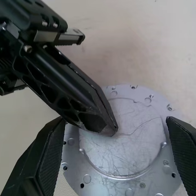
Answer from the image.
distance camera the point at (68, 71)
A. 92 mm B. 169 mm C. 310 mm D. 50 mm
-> A
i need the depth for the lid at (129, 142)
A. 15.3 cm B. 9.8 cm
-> B
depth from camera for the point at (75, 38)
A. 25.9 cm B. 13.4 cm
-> B
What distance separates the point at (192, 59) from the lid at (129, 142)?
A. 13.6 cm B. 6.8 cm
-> A
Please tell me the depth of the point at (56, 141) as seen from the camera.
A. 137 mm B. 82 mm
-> B
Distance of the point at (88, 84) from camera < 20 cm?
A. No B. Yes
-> B
